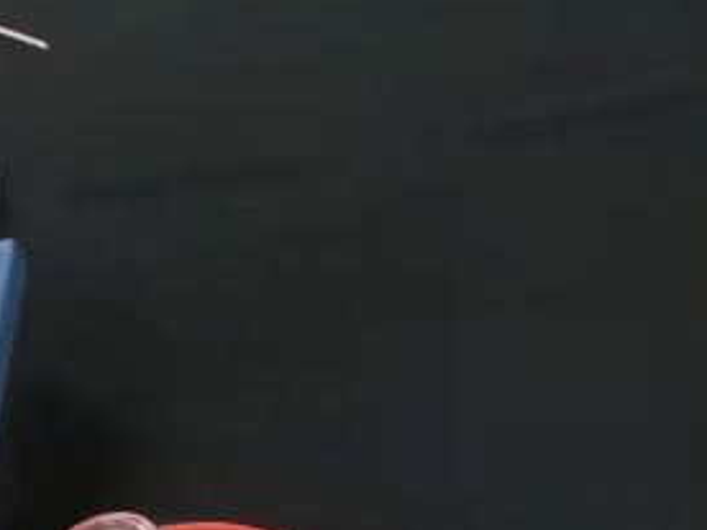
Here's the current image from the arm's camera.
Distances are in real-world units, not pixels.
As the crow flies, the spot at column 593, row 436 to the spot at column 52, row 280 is 21 cm.
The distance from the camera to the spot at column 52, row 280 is 58 cm.
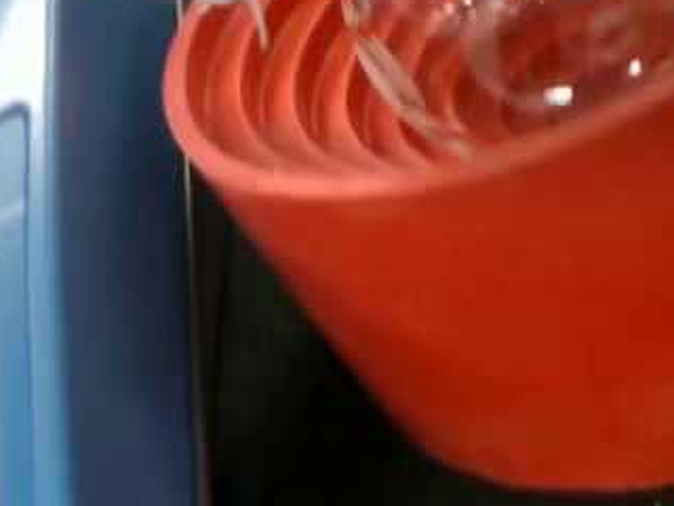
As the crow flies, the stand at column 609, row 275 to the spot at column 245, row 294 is 9 cm.
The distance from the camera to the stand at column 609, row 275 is 12 cm.
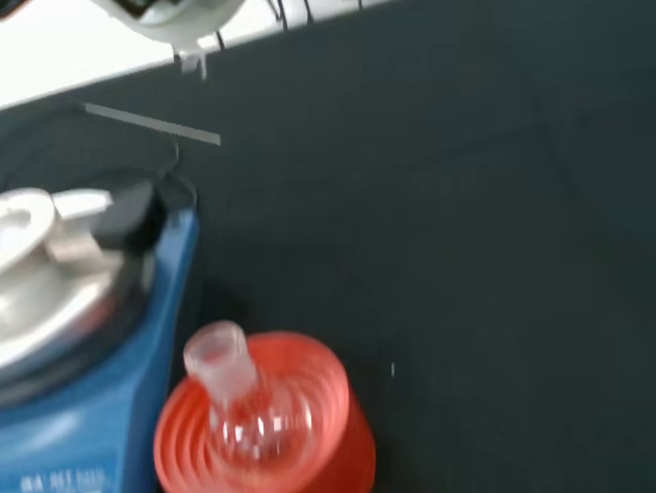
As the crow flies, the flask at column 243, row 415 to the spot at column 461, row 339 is 13 cm.
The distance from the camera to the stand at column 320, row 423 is 29 cm.
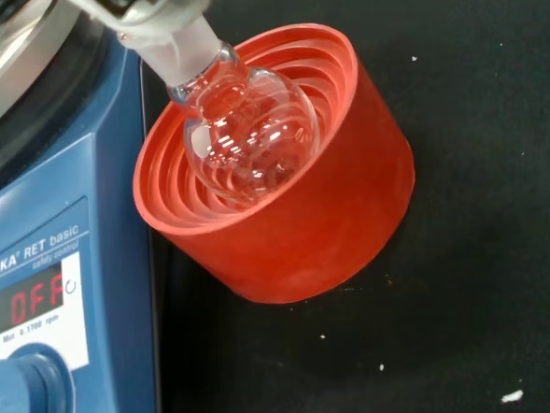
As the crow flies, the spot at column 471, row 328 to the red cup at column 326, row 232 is 5 cm.
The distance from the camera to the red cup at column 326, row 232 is 18 cm.
